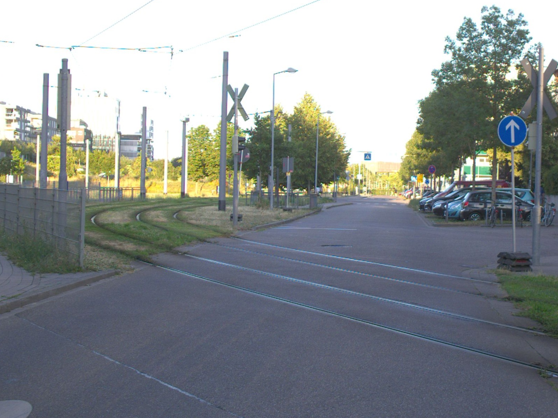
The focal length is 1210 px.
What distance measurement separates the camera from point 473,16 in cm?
5038

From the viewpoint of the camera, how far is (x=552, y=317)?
14.0 m

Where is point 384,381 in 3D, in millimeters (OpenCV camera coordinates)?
(817, 1336, 9408)

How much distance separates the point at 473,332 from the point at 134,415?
5564mm

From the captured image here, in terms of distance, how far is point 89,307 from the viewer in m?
14.5

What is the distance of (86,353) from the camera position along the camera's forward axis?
35.7 feet

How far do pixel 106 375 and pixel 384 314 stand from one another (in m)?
5.58

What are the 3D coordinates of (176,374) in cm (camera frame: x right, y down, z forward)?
(-83, 132, 976)

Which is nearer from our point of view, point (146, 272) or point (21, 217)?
point (146, 272)

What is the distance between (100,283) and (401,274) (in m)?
5.54

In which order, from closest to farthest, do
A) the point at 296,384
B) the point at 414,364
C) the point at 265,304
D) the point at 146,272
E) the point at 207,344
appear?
the point at 296,384, the point at 414,364, the point at 207,344, the point at 265,304, the point at 146,272

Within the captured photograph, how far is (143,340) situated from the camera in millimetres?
11667

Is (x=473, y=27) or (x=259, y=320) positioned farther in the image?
(x=473, y=27)

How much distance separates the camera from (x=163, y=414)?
8.03 metres

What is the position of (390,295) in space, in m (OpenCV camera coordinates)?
(1.56, 1.20, 16.96)

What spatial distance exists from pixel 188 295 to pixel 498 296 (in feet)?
14.6

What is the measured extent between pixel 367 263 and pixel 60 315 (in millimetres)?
10623

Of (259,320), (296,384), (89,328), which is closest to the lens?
(296,384)

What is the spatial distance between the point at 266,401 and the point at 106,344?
3.15 m

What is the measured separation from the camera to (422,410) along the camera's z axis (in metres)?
8.25

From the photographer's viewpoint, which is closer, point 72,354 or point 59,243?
point 72,354

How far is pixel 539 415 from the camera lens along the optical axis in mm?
8157

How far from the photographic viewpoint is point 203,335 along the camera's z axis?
11983 mm
